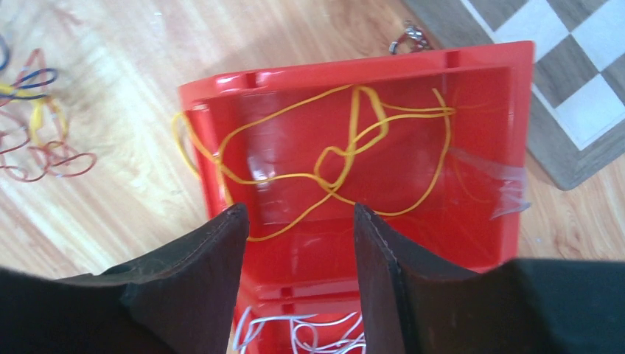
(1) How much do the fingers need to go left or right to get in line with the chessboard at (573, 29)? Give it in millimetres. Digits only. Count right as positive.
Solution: 156
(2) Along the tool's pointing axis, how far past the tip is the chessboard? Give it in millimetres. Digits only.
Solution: 97
